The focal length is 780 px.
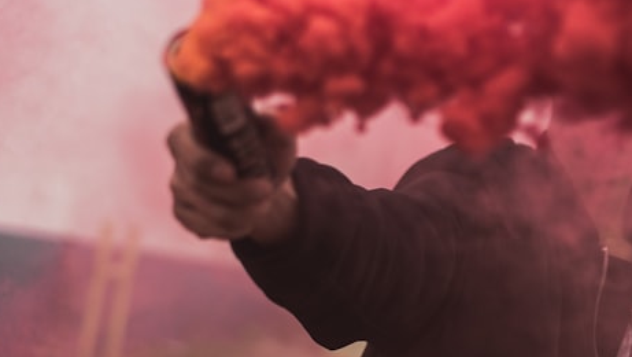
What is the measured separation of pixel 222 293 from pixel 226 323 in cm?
36

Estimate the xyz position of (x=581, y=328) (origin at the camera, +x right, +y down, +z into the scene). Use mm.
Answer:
(481, 271, 1378)

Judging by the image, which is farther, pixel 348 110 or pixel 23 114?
pixel 23 114

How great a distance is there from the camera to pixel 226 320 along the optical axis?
25.6 feet

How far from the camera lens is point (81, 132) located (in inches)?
220

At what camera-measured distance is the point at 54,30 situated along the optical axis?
17.0ft

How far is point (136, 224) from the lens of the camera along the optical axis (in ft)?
20.6

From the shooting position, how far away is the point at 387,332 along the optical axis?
47.1 inches

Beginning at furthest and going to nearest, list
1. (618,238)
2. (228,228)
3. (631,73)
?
1. (618,238)
2. (228,228)
3. (631,73)

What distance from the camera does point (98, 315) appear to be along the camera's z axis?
5875mm

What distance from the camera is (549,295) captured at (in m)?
1.32

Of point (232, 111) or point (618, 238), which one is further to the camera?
point (618, 238)

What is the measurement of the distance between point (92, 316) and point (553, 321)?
499 centimetres

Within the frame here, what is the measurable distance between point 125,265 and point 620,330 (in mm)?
5072

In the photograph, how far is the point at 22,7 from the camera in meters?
4.81

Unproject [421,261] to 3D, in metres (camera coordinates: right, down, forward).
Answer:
(0.16, 0.12, 1.14)

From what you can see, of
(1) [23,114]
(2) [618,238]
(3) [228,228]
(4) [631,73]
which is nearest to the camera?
(4) [631,73]

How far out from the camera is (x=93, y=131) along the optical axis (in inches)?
225

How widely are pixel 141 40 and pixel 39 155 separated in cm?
137

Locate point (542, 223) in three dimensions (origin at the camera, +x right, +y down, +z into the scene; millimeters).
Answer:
(400, 79, 1349)

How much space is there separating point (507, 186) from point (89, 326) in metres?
4.96

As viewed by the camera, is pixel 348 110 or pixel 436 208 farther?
pixel 436 208

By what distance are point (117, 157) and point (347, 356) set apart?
3925mm
